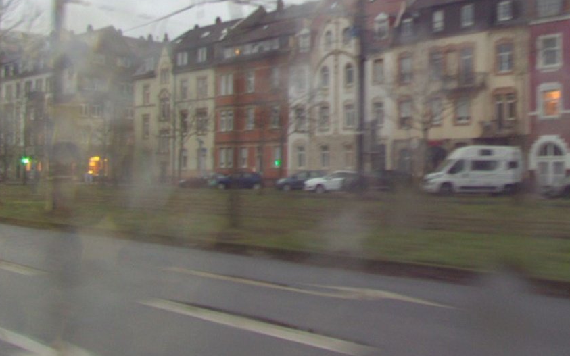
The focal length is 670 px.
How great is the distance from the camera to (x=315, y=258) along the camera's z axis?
9.83 meters

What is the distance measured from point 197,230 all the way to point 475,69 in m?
34.5

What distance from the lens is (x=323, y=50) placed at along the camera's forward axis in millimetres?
57486

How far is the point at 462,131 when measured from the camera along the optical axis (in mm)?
45764

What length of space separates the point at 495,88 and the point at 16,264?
127ft

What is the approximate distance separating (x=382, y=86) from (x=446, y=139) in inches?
319

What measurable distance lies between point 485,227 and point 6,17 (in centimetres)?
1686

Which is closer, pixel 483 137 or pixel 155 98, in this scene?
pixel 483 137

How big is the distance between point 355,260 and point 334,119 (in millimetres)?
47139

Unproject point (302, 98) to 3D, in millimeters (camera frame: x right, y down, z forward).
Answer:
(1685, -6808, 59318)

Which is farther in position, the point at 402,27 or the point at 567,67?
the point at 402,27

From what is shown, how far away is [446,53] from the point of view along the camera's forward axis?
47164 millimetres

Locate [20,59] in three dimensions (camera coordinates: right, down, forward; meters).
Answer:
(-8.59, -3.83, 23.72)

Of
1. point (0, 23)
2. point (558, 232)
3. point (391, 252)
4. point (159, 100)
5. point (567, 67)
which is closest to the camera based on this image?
point (391, 252)

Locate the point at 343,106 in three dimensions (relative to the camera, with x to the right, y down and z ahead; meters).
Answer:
(4.89, -5.74, 55.56)

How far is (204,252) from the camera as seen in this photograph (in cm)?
1189

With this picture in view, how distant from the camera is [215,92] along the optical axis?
6896cm

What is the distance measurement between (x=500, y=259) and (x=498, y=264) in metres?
0.48

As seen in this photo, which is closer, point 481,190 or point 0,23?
point 0,23

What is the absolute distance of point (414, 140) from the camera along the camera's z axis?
49833 millimetres

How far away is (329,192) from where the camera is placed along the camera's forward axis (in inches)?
1677

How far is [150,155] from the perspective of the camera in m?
78.4

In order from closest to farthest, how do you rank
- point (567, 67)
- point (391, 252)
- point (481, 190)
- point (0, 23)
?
point (391, 252) < point (0, 23) < point (481, 190) < point (567, 67)
